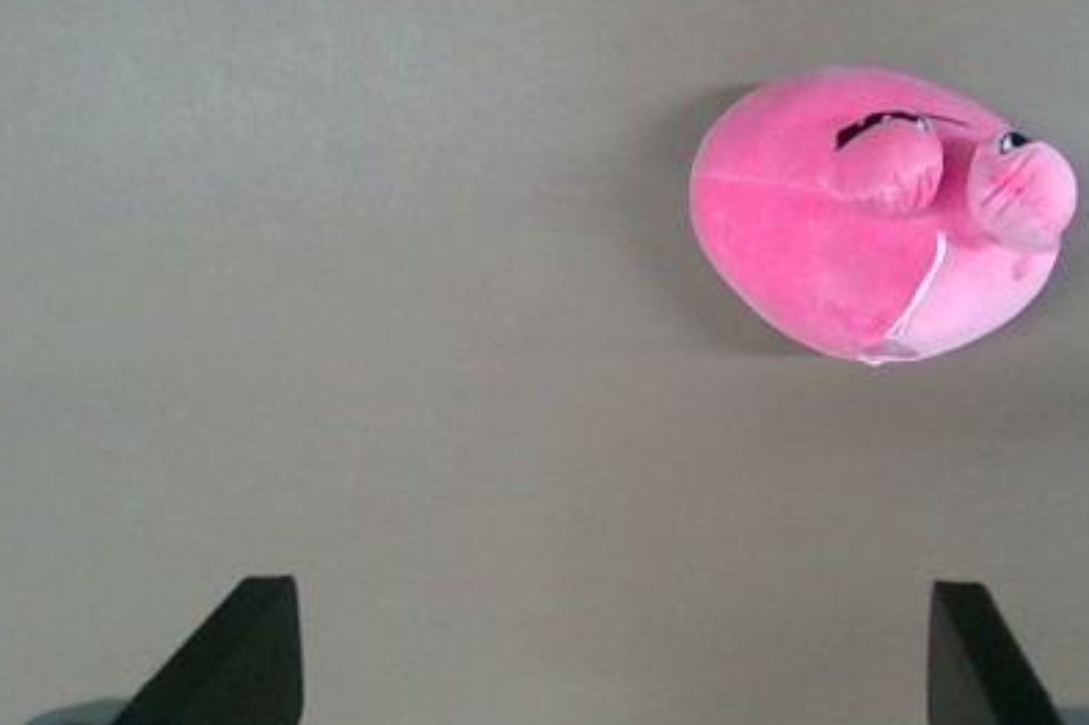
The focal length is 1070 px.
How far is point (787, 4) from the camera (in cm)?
62.5
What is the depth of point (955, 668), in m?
0.14
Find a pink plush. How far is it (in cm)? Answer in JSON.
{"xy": [872, 208], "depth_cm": 45.4}
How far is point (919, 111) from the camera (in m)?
0.50
